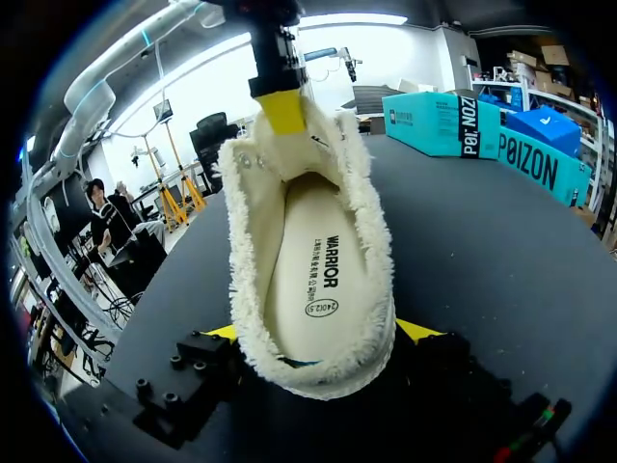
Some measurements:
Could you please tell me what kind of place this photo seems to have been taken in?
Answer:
A robotics lab or workshop
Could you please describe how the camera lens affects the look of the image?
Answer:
Fisheye distortion with dark corners
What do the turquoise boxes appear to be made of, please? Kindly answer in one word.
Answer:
Cardboard
Estimate how far from the lens the surface at x=248, y=274 is. In centimetres, please. Round it.
Answer:
Roughly 8 cm.
I'd like the distance from the camera to the surface at x=282, y=230. In centimetres, please. Round it.
Answer:
Roughly 14 cm from the viewpoint.
Which is closer: the surface at x=366, y=112, the surface at x=238, y=209?
Answer:
the surface at x=238, y=209
Looking at this photo, what's the depth of the spot at x=290, y=155, in centimetres? Round it.
Answer:
I'd estimate 14 cm.
